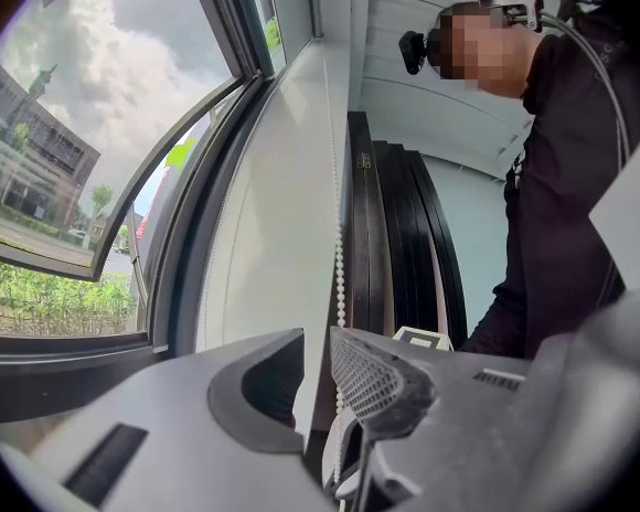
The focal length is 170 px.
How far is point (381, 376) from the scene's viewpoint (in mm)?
66

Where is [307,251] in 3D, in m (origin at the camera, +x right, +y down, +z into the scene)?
(-0.021, -0.008, 0.277)

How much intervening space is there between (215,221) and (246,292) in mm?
159

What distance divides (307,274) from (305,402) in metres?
0.213

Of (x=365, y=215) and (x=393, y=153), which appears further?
(x=393, y=153)

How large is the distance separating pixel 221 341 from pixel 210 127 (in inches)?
18.96

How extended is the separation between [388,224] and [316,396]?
44.6 centimetres

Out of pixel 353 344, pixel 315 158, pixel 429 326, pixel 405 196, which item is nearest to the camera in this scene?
pixel 353 344

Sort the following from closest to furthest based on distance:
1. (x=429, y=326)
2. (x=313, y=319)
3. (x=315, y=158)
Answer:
1. (x=313, y=319)
2. (x=315, y=158)
3. (x=429, y=326)

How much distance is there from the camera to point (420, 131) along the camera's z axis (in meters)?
1.291

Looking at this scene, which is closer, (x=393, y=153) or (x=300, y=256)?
(x=300, y=256)

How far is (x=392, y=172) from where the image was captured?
49.8 cm

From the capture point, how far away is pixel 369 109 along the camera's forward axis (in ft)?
3.989

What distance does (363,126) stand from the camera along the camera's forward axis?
0.419m

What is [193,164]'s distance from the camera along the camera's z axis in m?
0.257

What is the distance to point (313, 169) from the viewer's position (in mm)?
314

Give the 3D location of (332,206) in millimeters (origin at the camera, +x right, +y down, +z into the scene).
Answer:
(23, -89, 292)

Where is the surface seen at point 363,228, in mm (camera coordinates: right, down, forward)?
(93, -58, 347)

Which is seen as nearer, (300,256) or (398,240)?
(300,256)

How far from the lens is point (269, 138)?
1.124 feet

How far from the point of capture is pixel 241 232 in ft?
0.952

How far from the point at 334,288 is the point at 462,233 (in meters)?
1.769

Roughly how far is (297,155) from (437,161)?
79.25 inches
